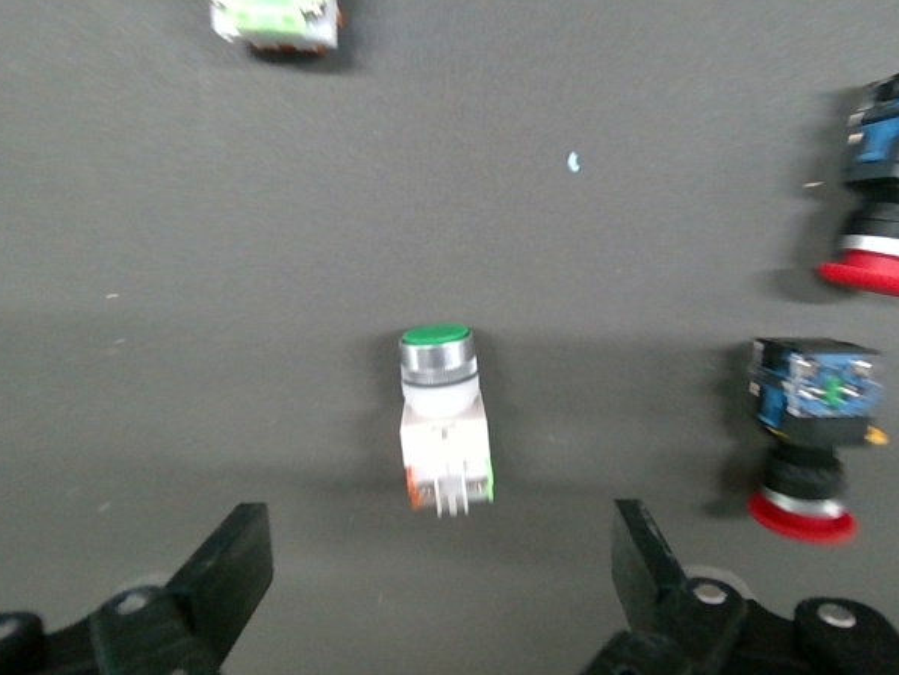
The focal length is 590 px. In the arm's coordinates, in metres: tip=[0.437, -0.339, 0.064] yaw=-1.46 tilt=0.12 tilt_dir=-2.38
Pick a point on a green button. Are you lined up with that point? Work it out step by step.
Green button: at (439, 333)
Going straight down, the gripper lands at: (441, 478)
Gap right in the picture ≈ 0.001 m
Gap up in the picture ≈ 0.047 m
Picture right, in the arm's axes = (cos(yaw), sin(yaw)) = (cos(-1.46), sin(-1.46)) = (0.111, -0.994)
Picture up, in the arm's axes = (-sin(yaw), cos(yaw)) = (0.994, 0.111)
Move = gap right × picture right + gap up × picture up = 0.001 × (0.111, -0.994) + 0.047 × (0.994, 0.111) = (0.047, 0.004) m
Target = tip + move = (0.437, -0.339) + (0.047, 0.004) = (0.484, -0.335) m
Distance to move = √(0.047² + 0.004²) = 0.047 m
Lined up (within 0.02 m)? 0.047 ≥ 0.02, so no
